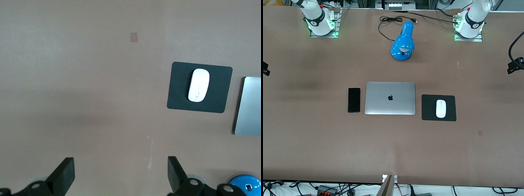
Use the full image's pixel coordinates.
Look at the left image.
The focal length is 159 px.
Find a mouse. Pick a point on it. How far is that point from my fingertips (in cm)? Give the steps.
Where the fingertips would meet: pixel (121, 159), depth ≈ 16.4 cm
Mouse: pixel (198, 85), depth ≈ 52.0 cm
Ahead = object depth − fingertip depth = 52.0 − 16.4 = 35.6 cm
Right of the fingertips ≈ 23.0 cm
Down from the fingertips ≈ -11.1 cm
Straight-line distance = √(ahead² + right² + down²) = √(35.6² + 23.0² + (-11.1)²) = 43.8 cm
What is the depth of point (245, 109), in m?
0.551
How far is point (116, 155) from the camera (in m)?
0.600
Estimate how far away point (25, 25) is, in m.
0.514
